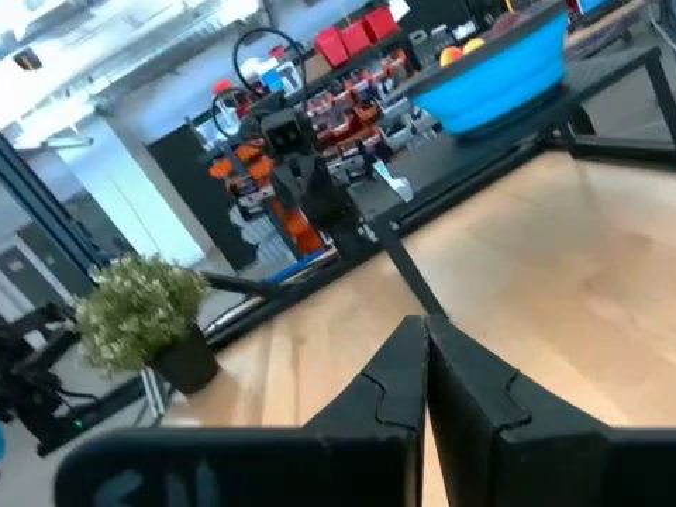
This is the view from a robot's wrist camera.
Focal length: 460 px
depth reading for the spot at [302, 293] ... 0.77 meters
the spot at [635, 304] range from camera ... 0.33 meters
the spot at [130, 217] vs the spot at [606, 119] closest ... the spot at [606, 119]
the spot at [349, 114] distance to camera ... 2.43 meters
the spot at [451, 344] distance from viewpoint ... 0.09 meters
